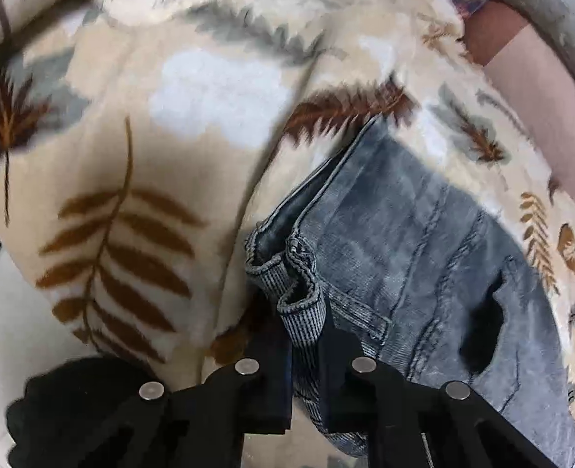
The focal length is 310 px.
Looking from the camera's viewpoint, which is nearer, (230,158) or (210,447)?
(210,447)

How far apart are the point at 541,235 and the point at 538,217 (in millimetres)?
30

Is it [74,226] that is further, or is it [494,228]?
[494,228]

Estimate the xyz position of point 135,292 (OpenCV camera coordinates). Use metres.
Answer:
(-0.072, 0.028, 0.130)

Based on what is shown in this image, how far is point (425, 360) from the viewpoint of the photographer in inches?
5.19

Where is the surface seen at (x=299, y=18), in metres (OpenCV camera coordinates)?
(0.010, -0.204, 0.237)

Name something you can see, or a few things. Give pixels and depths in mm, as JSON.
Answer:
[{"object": "pants", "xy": [425, 265], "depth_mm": 151}, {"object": "cream blanket", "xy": [141, 165], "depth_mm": 144}]

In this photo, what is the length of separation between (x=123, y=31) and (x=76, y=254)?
0.524ft

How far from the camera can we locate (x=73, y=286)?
121mm

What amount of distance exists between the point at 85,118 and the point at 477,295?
0.861 feet

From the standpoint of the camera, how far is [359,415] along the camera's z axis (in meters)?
0.066

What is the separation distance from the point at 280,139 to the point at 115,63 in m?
0.124

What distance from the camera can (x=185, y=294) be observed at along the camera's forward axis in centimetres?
13.7

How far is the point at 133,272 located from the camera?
5.17 inches

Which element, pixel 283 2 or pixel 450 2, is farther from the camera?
pixel 450 2

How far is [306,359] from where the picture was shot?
0.100 meters

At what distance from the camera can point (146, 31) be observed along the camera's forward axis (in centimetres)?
16.8

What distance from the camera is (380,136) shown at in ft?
0.581
